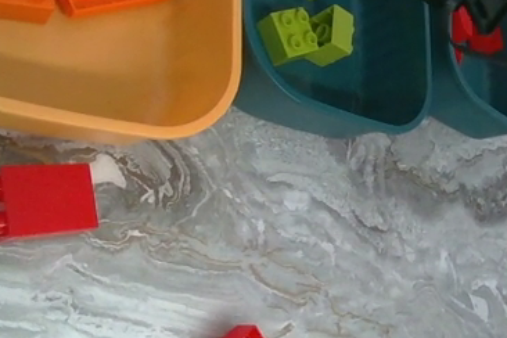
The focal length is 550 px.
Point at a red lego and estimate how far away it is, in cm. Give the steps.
Location: (40, 201)
Endpoints: (33, 165), (41, 235)
Apparent size = √((41 − 33)² + (235 − 165)²) = 70 px
Real size ≈ 3.2 cm
Depth = focal length × real size / apparent size = 550 × 3.2 / 70 = 25.1 cm
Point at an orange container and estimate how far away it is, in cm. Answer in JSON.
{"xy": [162, 90], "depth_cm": 31.3}
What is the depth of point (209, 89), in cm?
28.4
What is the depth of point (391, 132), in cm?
36.5
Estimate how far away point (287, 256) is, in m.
0.371
